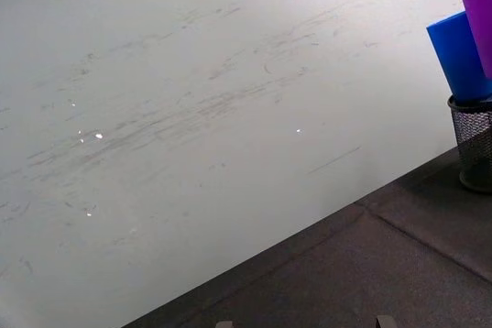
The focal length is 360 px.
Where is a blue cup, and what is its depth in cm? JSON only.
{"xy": [451, 36], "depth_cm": 33.7}
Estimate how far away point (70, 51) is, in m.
0.548
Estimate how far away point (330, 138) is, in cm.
72.3
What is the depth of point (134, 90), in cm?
59.0
